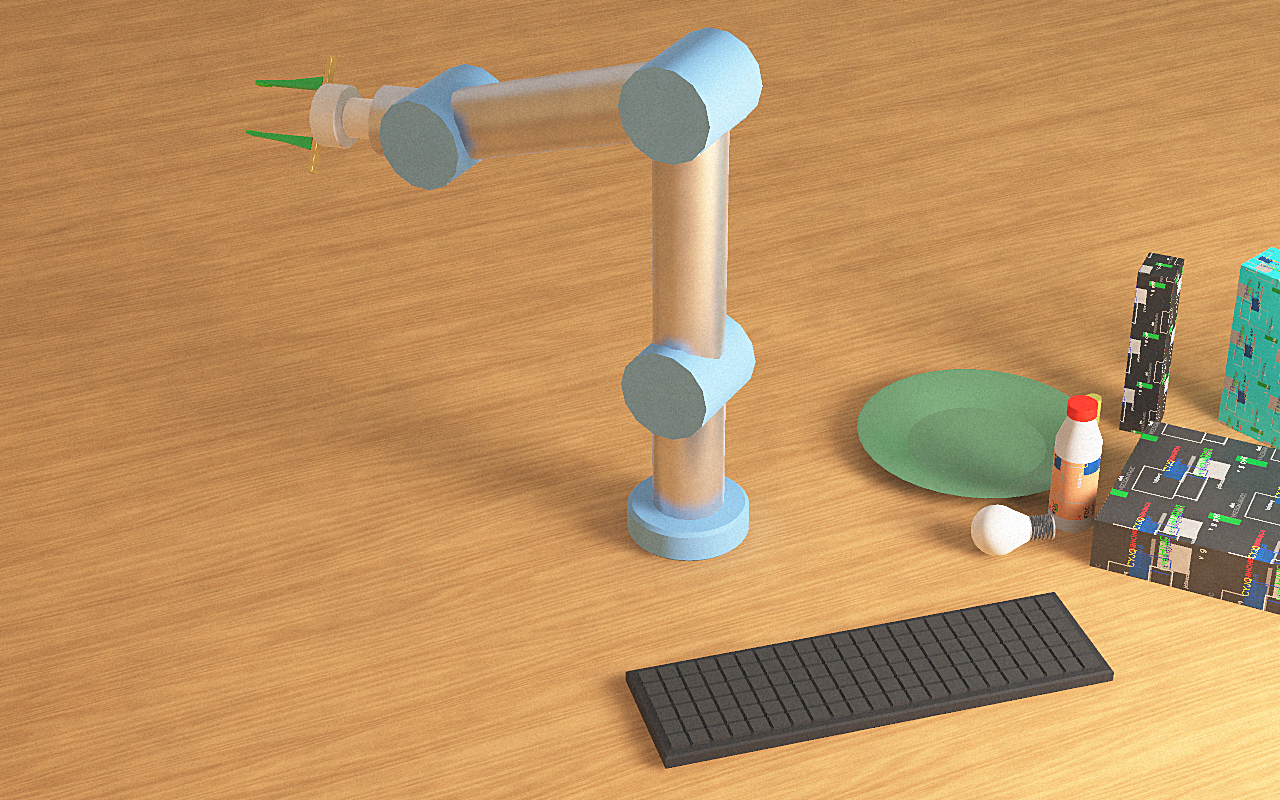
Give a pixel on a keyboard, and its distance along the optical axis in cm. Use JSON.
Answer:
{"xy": [863, 678], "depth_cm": 214.0}

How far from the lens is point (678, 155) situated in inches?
82.54

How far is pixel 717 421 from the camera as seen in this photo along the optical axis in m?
2.28

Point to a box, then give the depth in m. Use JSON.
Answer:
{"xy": [1151, 341], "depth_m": 2.458}

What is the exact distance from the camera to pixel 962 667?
2.15m

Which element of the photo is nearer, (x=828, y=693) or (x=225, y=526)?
(x=828, y=693)

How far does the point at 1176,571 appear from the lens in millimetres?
2272

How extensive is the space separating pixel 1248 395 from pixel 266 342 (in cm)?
111.0

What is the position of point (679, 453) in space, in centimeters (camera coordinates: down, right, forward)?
(5.3, 3.9, 228.7)

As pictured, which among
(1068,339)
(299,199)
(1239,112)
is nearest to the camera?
(1068,339)

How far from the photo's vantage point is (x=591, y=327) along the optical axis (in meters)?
2.73

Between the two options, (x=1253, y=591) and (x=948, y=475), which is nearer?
(x=1253, y=591)

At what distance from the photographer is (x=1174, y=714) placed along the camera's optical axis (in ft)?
6.95

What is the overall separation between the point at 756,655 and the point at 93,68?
1669 mm

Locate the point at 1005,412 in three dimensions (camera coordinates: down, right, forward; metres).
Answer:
(0.014, 0.402, 2.553)

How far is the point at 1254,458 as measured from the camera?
237.4 centimetres

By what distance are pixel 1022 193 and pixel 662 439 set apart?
91.7 centimetres

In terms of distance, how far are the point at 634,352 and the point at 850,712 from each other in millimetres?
698

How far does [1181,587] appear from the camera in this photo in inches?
89.70
